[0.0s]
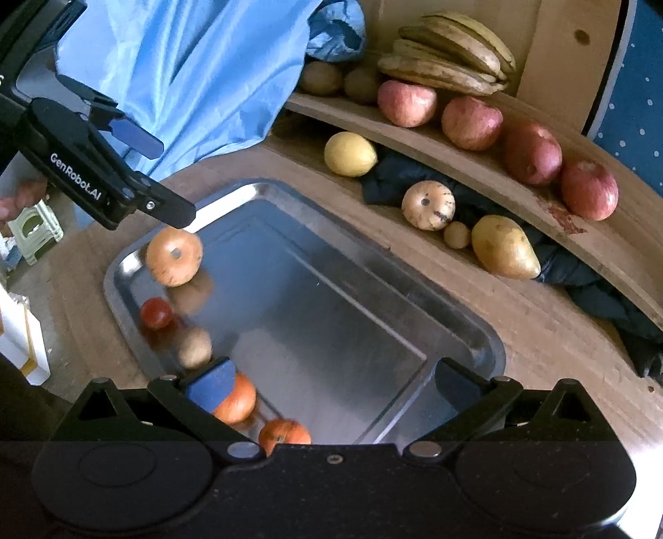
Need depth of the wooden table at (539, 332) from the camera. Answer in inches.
It's about 9.2in away.

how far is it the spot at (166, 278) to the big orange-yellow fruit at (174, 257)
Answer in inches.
I get 0.7in.

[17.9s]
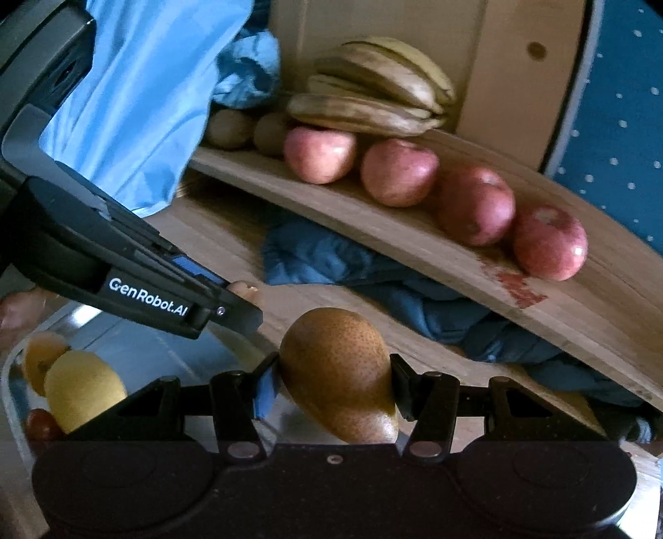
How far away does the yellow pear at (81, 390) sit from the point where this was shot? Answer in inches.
Somewhere near 4.8in.

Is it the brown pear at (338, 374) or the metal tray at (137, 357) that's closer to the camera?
Closer: the brown pear

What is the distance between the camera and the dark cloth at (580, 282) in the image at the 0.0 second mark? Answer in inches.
9.4in.

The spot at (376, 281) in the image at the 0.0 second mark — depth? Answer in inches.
The depth is 10.0in.

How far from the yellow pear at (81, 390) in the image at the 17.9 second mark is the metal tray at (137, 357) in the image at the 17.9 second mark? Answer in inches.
The distance is about 2.9in.

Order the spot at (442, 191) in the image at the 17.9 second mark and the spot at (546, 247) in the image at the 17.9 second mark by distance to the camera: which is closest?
The spot at (546, 247) in the image at the 17.9 second mark is closer.

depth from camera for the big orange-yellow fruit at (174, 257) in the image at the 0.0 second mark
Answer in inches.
Somewhere near 8.4in.

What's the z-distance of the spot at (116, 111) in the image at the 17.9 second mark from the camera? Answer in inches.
Depth: 8.9in.

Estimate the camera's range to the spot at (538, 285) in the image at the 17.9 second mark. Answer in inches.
Its depth is about 8.5in.

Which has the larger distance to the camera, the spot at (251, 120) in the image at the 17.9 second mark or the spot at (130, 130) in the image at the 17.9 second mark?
The spot at (251, 120) in the image at the 17.9 second mark lies farther out.

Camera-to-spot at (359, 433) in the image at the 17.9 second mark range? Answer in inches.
Estimated at 4.4in.

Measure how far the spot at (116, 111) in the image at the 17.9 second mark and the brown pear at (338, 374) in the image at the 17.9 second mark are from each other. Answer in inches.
Roughly 13.3in.

